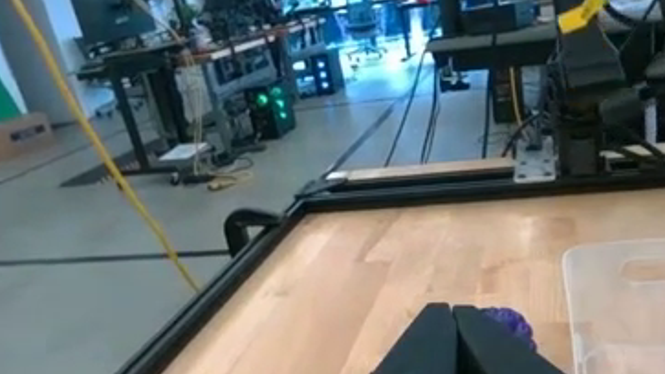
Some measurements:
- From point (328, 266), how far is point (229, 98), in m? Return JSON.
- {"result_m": 4.16}
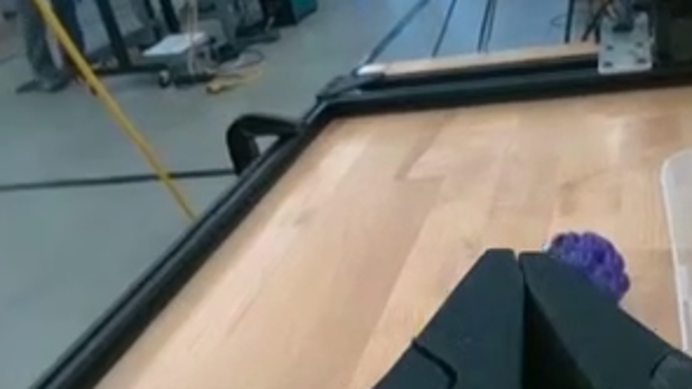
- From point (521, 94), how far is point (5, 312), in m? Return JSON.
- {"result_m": 2.01}
